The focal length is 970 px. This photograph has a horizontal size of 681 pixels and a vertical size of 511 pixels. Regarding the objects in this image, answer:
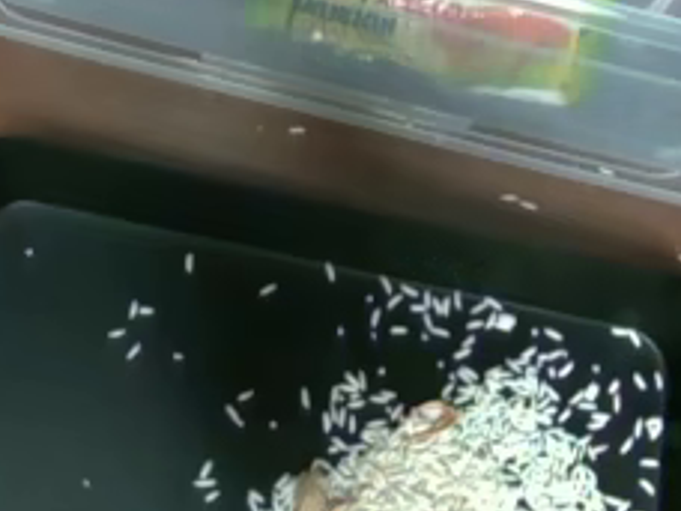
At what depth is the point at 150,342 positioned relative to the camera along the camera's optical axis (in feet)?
1.097

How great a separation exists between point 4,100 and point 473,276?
0.185 m

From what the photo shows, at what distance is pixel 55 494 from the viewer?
31.5cm

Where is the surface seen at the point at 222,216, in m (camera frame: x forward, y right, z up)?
(0.344, -0.043, 0.014)

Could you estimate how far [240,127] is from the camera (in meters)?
0.365

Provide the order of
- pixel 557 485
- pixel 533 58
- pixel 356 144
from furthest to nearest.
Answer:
pixel 356 144 → pixel 557 485 → pixel 533 58

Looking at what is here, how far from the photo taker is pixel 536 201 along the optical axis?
0.374m

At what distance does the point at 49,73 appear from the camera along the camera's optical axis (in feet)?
1.177

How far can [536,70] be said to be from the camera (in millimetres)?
330

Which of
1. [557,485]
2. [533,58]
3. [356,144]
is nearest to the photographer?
[533,58]

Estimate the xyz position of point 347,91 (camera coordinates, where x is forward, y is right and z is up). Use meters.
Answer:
(0.365, 0.002, 0.061)

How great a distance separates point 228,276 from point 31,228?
0.239 feet

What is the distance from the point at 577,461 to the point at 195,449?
0.131 metres

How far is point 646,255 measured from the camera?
0.375 metres

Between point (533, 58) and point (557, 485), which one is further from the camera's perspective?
point (557, 485)

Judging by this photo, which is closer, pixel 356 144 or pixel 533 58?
pixel 533 58

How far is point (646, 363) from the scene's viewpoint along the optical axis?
363 mm

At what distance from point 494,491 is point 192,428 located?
10.4cm

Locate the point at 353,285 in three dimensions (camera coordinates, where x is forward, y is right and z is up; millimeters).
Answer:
(353, 3, -10)

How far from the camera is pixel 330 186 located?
36.3 cm

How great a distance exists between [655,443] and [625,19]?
15.3 centimetres

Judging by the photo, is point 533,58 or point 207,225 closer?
point 533,58

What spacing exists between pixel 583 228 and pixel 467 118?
59mm
